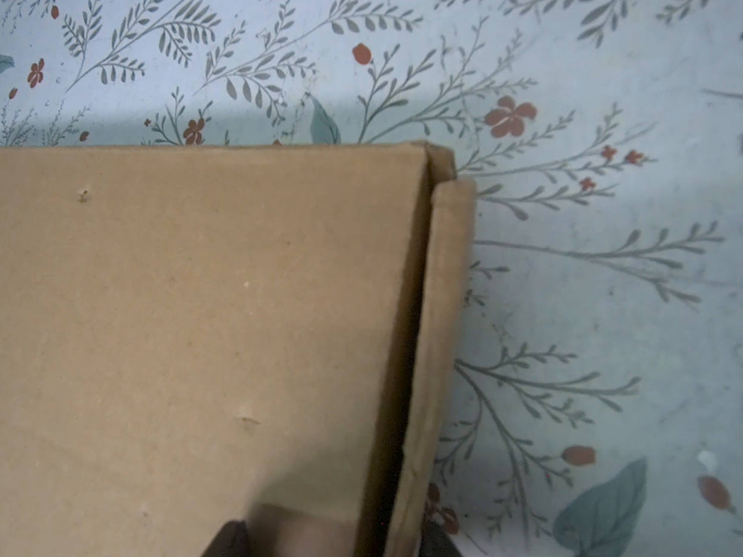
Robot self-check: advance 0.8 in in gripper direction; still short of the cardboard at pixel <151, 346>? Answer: Yes
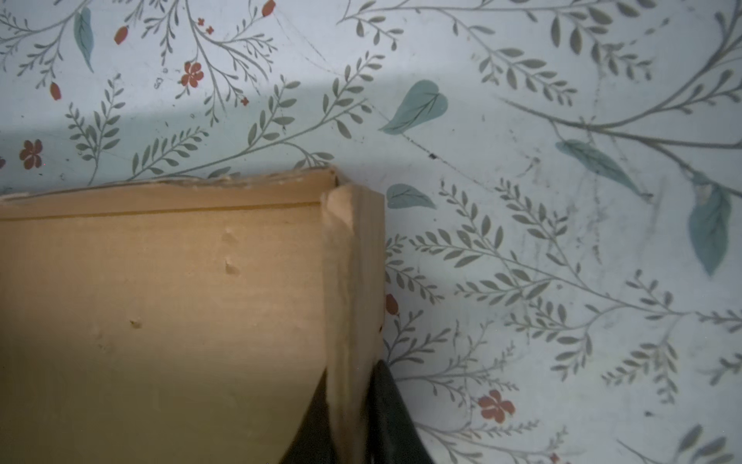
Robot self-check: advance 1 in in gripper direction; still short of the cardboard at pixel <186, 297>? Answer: Yes
